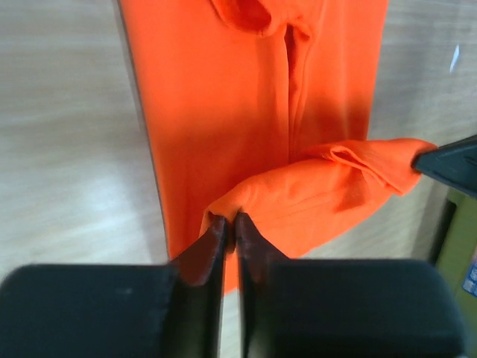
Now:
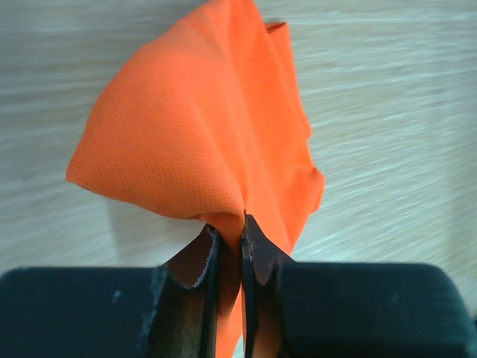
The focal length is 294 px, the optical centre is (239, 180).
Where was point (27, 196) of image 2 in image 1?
out of view
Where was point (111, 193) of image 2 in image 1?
moved
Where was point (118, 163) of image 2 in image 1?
moved
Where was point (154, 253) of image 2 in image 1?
out of view
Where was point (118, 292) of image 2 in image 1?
on the gripper
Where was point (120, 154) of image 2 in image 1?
moved
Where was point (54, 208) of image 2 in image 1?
out of view
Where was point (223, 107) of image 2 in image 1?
moved
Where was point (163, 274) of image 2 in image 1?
on the gripper
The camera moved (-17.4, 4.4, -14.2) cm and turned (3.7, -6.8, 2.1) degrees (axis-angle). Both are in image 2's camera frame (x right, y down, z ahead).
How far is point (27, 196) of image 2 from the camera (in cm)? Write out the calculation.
In image 1: out of view, so can't triangulate
Depth ≈ 20.7 cm
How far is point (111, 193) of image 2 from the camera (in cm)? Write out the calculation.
In image 1: it moved, so can't triangulate
Depth ≈ 10.7 cm
